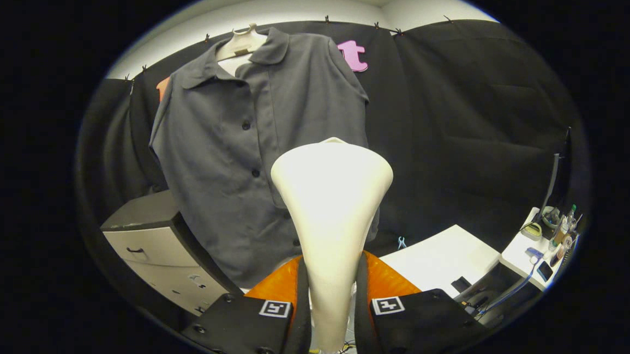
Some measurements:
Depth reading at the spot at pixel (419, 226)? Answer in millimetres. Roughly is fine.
1184 mm
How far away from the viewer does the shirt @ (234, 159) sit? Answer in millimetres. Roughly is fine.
301 mm
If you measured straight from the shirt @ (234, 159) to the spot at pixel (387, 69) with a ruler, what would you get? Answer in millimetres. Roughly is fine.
1160 mm
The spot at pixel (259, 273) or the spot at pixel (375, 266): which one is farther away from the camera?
The spot at pixel (259, 273)
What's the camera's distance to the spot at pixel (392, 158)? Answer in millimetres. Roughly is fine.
1129 mm
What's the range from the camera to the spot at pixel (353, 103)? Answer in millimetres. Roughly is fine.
284 mm
